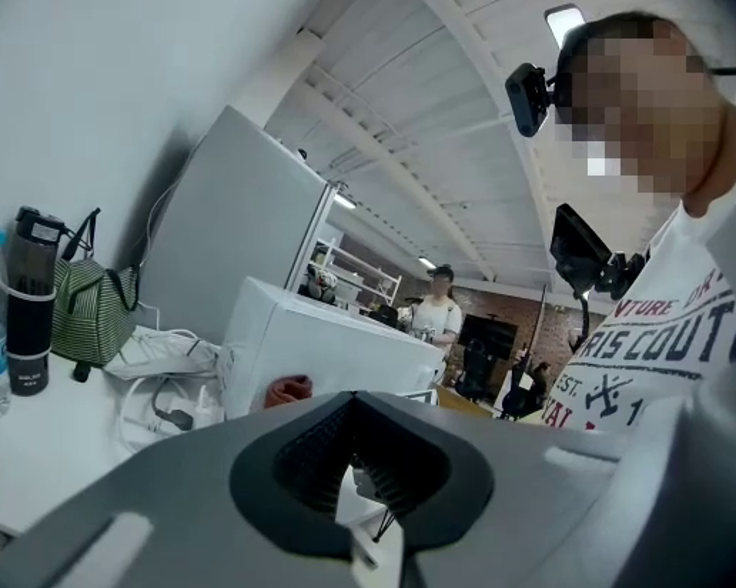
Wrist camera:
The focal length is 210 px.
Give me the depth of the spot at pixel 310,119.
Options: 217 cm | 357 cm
217 cm
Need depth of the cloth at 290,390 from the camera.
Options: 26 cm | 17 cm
26 cm
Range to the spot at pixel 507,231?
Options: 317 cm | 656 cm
317 cm
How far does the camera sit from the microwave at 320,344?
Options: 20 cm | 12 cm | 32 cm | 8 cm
32 cm
